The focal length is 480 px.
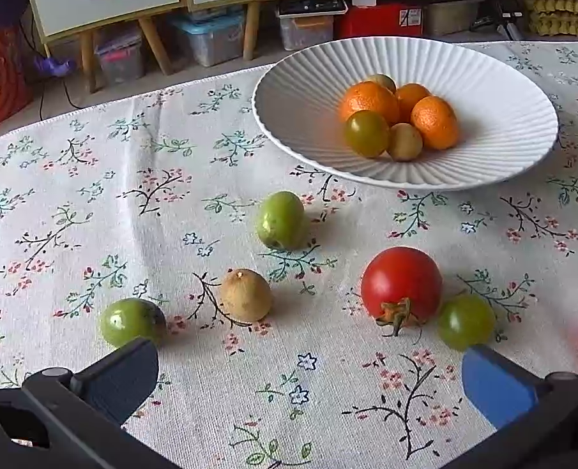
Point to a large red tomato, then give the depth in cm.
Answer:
(402, 283), 20.9 cm

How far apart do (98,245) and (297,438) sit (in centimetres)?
17.3

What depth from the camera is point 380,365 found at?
0.692ft

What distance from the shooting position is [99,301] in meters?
0.25

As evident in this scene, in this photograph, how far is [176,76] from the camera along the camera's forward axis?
1.19 meters

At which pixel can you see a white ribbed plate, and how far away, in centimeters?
[516,143], 27.7 centimeters

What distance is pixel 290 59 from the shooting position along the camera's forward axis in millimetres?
353

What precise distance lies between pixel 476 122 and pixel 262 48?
3.483ft

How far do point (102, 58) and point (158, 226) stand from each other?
1050mm

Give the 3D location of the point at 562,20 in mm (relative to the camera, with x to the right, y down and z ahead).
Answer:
(915, -728, 1293)

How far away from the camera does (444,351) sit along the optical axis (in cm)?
21.3

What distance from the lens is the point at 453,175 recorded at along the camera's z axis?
0.835 feet

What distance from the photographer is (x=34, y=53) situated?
3.660 feet

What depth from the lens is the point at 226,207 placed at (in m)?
0.30

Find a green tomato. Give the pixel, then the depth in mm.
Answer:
[130,321], 214 mm

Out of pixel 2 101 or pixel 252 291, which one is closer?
pixel 252 291

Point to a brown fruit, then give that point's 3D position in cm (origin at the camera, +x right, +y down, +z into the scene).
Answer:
(246,295), at (-2.0, 2.9, 22.4)

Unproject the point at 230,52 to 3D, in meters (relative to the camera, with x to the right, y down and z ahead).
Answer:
(-0.161, -0.495, 1.222)

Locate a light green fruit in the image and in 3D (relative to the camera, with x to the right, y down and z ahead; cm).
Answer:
(281, 219), at (-0.4, -0.8, 25.8)

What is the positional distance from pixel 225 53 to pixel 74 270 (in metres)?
1.08

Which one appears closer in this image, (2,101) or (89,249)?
(89,249)

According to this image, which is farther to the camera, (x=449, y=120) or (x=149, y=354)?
(x=449, y=120)
